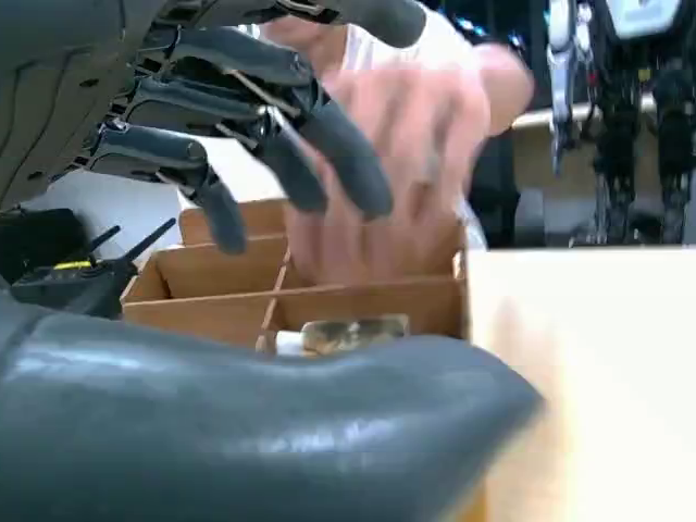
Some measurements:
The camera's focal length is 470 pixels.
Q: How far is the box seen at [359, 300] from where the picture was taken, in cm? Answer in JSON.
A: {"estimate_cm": 25.9}
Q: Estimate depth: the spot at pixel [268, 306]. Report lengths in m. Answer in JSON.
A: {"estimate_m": 0.257}
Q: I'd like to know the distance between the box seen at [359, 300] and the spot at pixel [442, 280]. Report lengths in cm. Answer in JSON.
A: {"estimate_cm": 4.6}
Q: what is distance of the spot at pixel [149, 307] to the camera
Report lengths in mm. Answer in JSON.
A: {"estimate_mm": 274}
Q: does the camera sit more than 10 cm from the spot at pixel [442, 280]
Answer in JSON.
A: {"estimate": true}
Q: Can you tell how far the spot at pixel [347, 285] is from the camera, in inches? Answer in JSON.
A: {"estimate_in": 10.4}
